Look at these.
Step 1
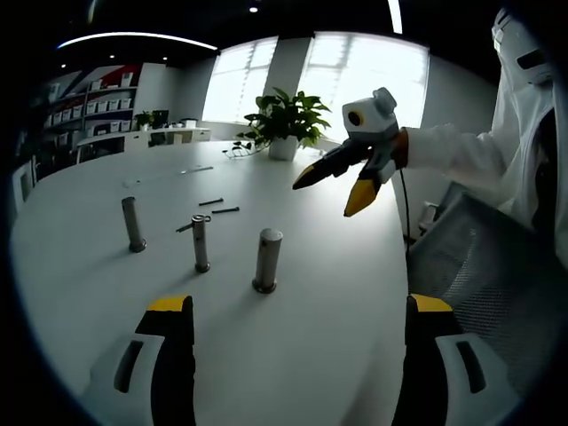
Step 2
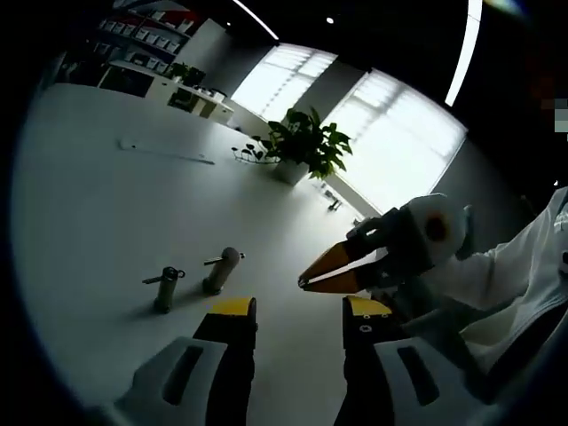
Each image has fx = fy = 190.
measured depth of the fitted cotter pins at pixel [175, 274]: 4.7 inches
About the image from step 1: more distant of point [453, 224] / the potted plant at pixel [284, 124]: The potted plant at pixel [284, 124]
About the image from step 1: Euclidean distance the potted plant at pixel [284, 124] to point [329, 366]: 34.2 inches
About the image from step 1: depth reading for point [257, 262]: 6.8 inches
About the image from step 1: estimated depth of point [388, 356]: 5.0 inches
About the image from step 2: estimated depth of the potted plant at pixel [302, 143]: 30.3 inches
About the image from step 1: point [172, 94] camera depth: 141.2 inches
